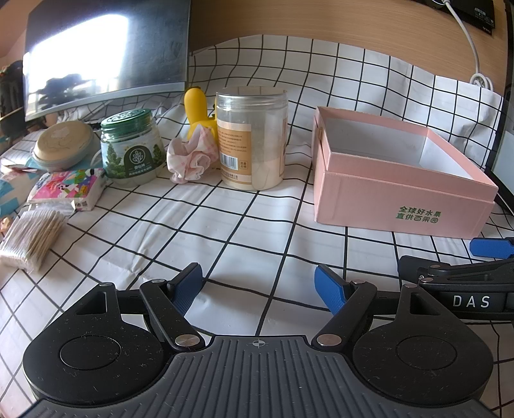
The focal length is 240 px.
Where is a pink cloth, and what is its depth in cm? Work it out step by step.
Location: (190, 159)
Opposite edges: (168, 169), (215, 142)
Size in the image = √((215 - 168)² + (169 - 142)²) = 54 px
Actual size ≈ 5.8 cm
Distance = focal length · actual size / size in the image = 240 · 5.8 / 54 = 25.8 cm
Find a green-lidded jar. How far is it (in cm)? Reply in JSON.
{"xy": [132, 148], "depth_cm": 24.1}
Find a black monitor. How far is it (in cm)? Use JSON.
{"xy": [90, 51], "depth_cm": 32.9}
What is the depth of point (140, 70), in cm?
33.3
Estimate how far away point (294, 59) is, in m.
0.37
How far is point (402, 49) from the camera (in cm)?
29.2
